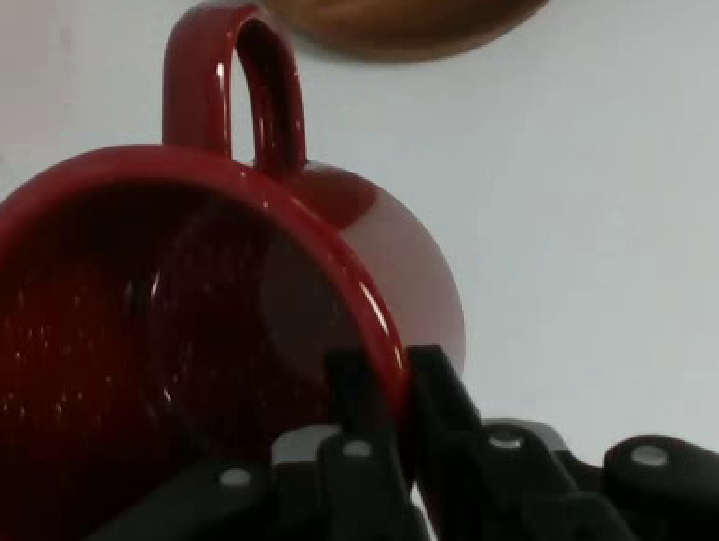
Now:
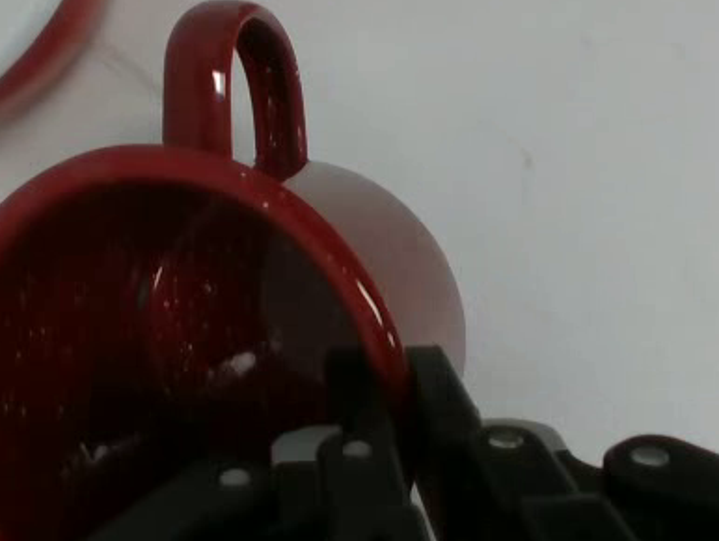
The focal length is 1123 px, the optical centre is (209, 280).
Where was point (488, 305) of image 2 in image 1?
hidden
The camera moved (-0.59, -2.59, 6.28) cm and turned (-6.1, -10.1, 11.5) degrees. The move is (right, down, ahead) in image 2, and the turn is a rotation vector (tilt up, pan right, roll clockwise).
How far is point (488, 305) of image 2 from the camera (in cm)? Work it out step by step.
In image 1: hidden, so can't triangulate
Estimated depth ≈ 31.2 cm
